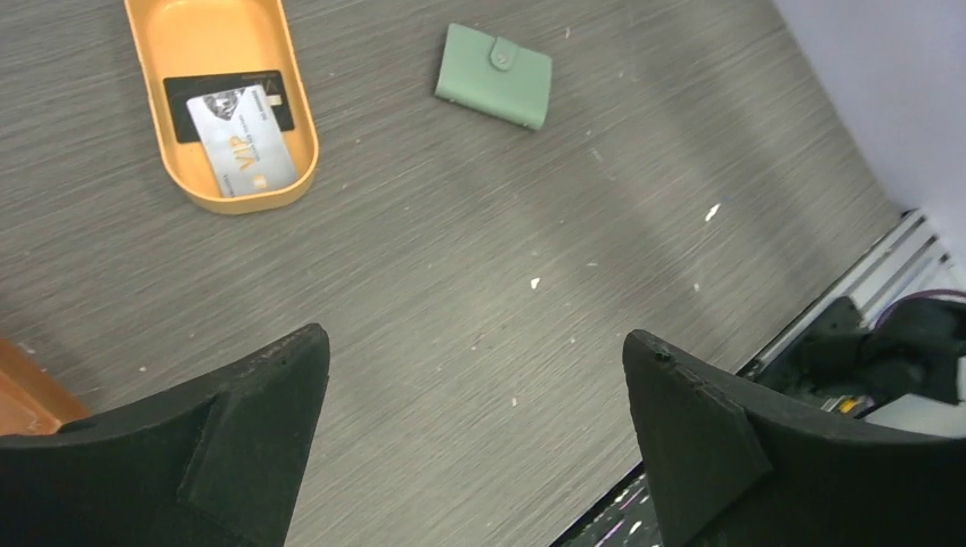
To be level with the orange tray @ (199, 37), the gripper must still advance 30.5 centimetres.
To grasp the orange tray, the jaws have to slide left.
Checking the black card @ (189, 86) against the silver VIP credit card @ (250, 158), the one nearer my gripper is the silver VIP credit card.
